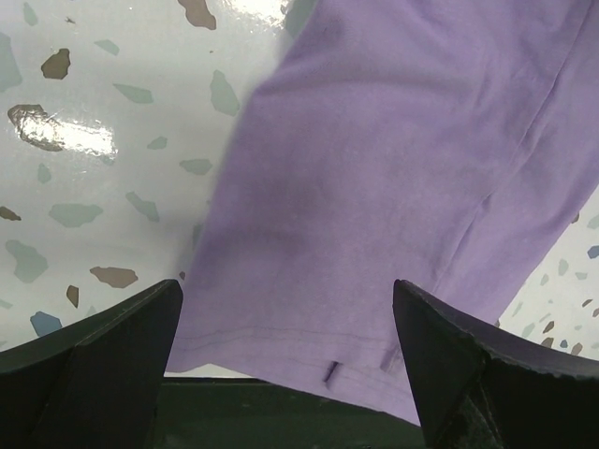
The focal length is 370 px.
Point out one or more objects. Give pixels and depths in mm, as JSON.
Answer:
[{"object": "glossy table", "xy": [69, 140], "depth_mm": 149}, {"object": "shirt", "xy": [281, 243], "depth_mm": 195}]

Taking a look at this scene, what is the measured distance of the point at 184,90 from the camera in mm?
153

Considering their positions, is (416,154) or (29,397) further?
(416,154)

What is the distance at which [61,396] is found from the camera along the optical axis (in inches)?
2.92

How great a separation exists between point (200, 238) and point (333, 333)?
105 millimetres

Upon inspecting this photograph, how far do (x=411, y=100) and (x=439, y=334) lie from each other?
0.126 meters

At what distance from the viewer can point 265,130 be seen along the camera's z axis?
169 millimetres

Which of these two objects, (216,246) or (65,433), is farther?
(216,246)

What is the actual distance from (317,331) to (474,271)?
0.111 m

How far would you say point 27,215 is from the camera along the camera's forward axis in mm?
156

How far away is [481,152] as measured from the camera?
205 mm

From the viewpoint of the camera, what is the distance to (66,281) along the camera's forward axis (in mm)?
172

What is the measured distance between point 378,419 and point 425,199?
172 millimetres

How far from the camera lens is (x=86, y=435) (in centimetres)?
8.3

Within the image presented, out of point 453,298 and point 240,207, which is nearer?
point 240,207

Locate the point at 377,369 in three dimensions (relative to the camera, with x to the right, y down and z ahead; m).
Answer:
(0.050, 0.100, 0.255)

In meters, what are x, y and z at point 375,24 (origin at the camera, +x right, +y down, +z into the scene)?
(0.032, -0.091, 0.163)

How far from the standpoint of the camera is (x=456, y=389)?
0.089 meters
